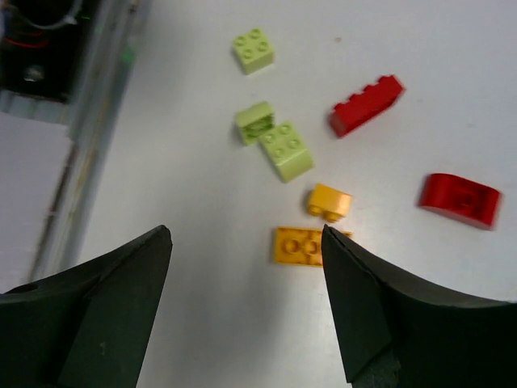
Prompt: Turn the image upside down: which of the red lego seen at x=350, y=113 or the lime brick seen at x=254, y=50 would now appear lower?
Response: The lime brick.

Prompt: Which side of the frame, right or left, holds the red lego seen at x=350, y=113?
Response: Right.

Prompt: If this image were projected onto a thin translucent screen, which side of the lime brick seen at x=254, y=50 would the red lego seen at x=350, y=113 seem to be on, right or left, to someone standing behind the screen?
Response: Left.

